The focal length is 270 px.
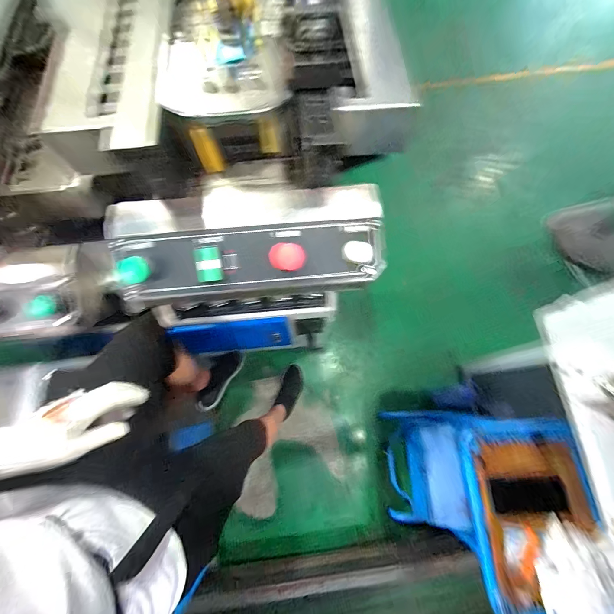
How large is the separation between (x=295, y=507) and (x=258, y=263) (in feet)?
3.679

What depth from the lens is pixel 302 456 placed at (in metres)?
1.191

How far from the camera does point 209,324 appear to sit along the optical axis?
0.747 meters

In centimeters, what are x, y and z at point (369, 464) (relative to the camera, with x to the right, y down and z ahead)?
(25.9, 65.3, 113.7)

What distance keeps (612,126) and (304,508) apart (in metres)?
2.489

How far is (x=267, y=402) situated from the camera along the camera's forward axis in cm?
121.6

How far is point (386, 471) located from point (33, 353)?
119.2 cm

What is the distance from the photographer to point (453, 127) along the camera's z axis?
165.8 centimetres

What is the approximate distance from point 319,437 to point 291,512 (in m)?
0.300

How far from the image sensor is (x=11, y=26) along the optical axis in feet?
1.604

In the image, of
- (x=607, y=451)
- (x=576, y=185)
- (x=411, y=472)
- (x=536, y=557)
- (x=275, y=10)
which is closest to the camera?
(x=607, y=451)

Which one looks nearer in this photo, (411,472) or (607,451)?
(607,451)

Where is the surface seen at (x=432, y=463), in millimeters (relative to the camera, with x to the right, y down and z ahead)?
(462, 579, 1014)

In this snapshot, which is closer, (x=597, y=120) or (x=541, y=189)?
(x=597, y=120)

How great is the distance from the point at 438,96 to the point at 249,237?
5.844 ft

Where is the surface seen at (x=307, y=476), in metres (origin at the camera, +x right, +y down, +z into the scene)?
(0.003, 0.720, 1.167)

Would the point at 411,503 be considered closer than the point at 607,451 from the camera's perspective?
No

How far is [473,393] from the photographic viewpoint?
1058 mm

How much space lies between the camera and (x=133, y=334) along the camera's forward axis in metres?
0.696

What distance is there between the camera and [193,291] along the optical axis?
435 mm

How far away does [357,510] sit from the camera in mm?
1081

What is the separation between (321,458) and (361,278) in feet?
3.335

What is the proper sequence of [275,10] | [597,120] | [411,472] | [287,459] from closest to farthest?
[275,10], [411,472], [287,459], [597,120]
